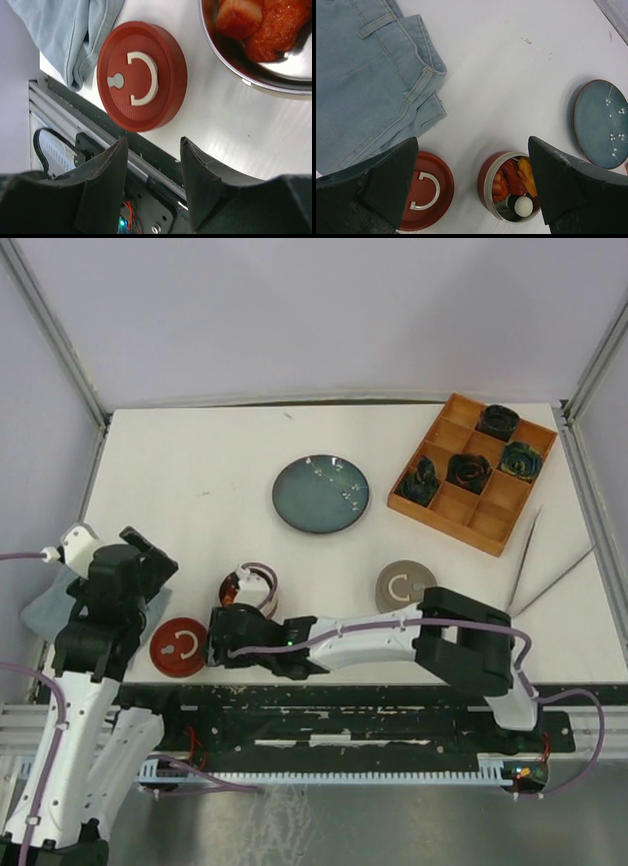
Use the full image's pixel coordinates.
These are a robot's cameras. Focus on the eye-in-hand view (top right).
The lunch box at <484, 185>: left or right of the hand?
right
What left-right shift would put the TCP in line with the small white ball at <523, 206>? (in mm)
right 81 millimetres
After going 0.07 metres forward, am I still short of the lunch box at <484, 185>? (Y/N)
N
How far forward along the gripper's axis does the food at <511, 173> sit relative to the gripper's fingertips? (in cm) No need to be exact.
5 centimetres
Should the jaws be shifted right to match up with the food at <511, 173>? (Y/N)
Y
